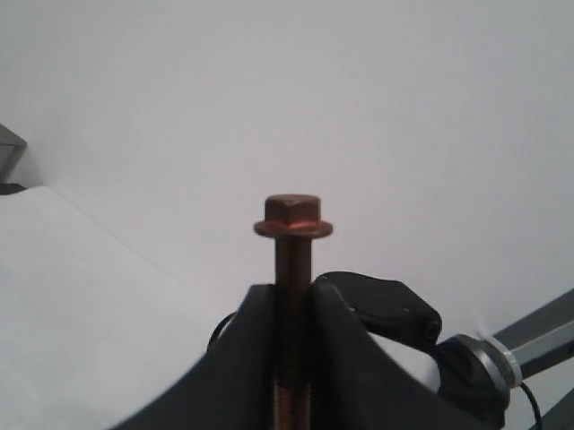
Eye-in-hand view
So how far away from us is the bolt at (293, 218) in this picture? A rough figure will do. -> 0.10 metres, roughly.
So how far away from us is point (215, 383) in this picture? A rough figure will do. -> 0.07 metres, roughly.
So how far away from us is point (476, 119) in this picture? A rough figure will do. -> 0.67 metres, roughly.
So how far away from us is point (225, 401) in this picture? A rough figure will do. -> 0.07 metres, roughly.
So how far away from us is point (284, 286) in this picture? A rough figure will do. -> 0.11 metres, roughly.
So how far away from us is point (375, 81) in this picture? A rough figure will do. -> 0.69 metres, roughly.
